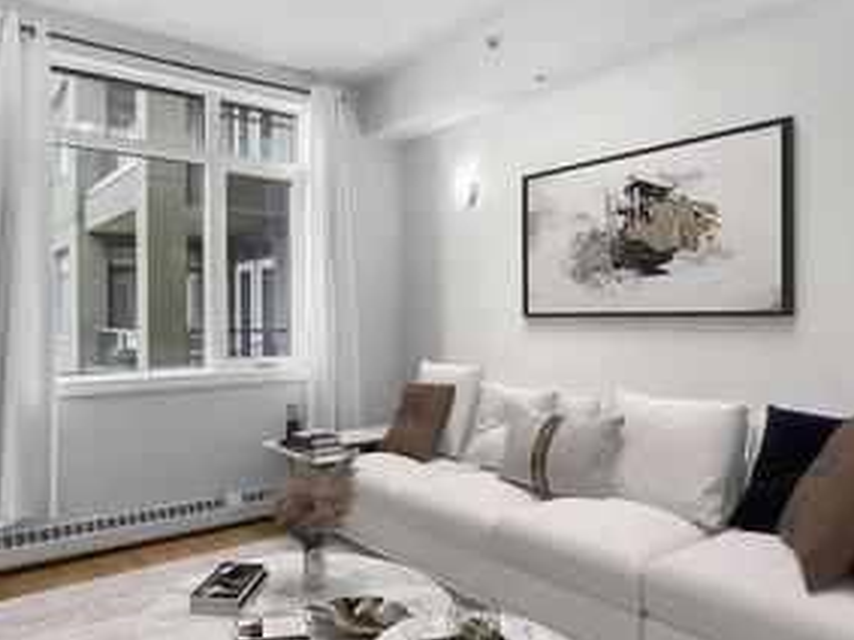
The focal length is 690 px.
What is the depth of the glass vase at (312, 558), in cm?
219.7
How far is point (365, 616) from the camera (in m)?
1.88
